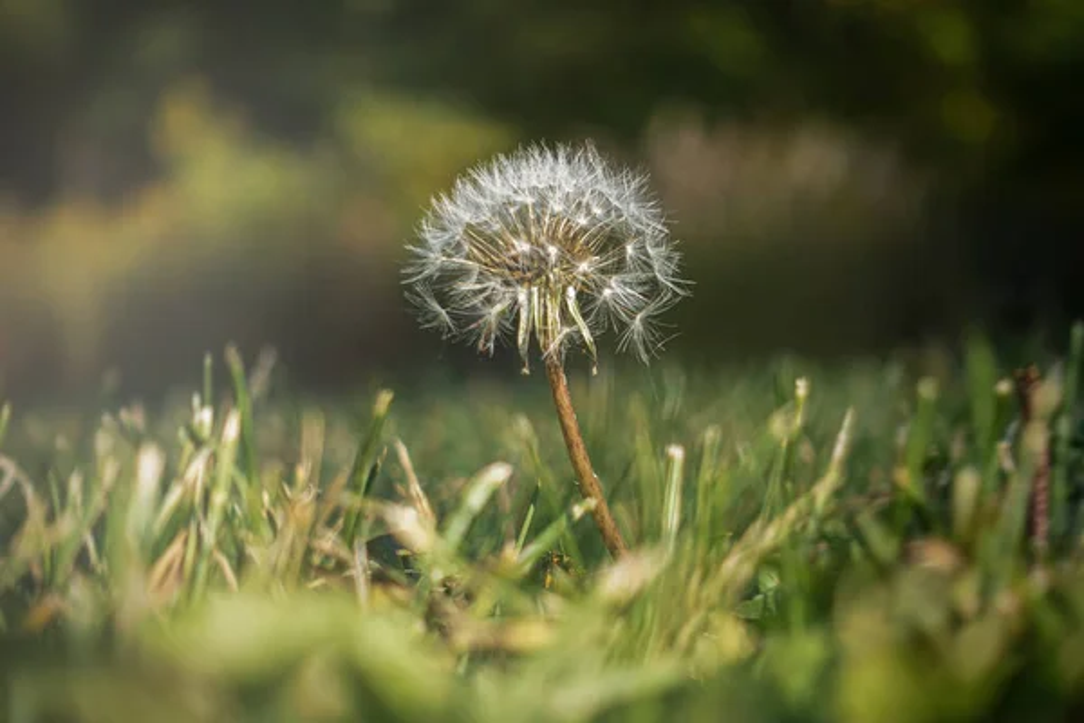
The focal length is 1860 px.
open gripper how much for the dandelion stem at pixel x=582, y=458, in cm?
0.3 centimetres
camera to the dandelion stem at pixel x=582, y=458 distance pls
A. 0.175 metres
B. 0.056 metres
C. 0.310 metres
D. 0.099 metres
C
